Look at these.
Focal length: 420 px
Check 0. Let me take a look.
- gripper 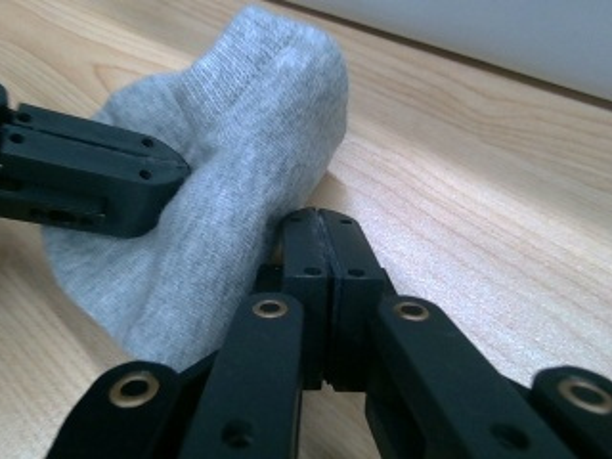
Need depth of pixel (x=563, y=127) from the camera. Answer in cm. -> approx. 13.2 centimeters
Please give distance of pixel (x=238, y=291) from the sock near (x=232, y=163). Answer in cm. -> approx. 2.7 centimeters
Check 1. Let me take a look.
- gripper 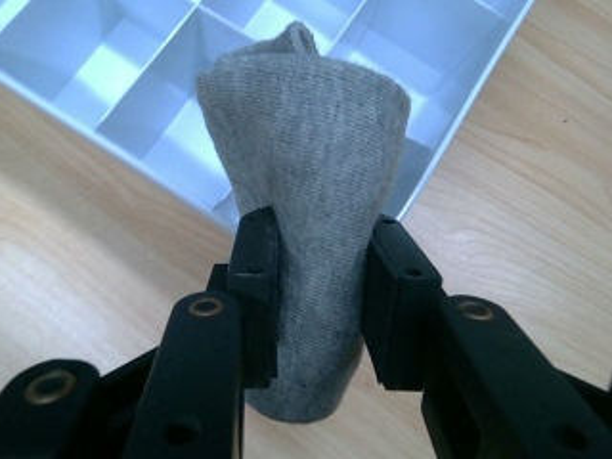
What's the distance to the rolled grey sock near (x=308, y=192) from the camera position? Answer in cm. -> approx. 8.3 centimeters
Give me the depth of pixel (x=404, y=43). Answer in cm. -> approx. 24.6 centimeters
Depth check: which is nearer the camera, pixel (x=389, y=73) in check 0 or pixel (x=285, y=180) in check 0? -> pixel (x=285, y=180) in check 0
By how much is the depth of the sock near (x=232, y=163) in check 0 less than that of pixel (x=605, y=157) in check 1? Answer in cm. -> 17.2 centimeters
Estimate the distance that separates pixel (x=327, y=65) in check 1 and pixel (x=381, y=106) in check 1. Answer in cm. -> approx. 1.3 centimeters
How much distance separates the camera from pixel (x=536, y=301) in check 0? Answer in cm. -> approx. 10.6 centimeters
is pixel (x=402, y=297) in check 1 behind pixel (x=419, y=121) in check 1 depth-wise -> no
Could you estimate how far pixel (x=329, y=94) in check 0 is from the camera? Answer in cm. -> approx. 8.9 centimeters
